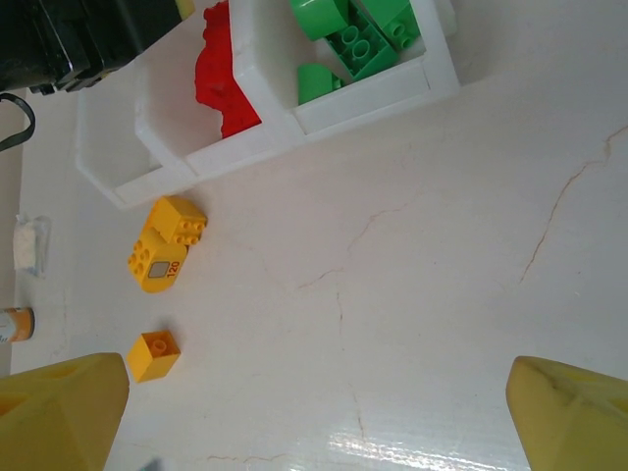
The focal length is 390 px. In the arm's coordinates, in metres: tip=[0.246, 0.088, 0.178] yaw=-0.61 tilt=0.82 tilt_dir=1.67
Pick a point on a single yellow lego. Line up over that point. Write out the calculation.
Single yellow lego: at (152, 355)
Spot straight below the gripper: (476, 319)
Gap right in the image ≈ -0.289 m
Gap up in the image ≈ -0.048 m
Image right, in the arm's axes = (cos(yaw), sin(yaw)) = (cos(-0.61), sin(-0.61)) = (0.820, -0.573)
Image up, in the arm's axes = (-sin(yaw), cos(yaw)) = (0.573, 0.820)
Move = gap right × image right + gap up × image up = -0.289 × (0.820, -0.573) + (-0.048) × (0.573, 0.820) = (-0.264, 0.126) m
Target = tip + move = (0.246, 0.088) + (-0.264, 0.126) = (-0.018, 0.214) m
Length of the move = √((-0.264)² + 0.126²) = 0.293 m
Lined up before moving (within 0.02 m)? 0.293 ≥ 0.02, so no
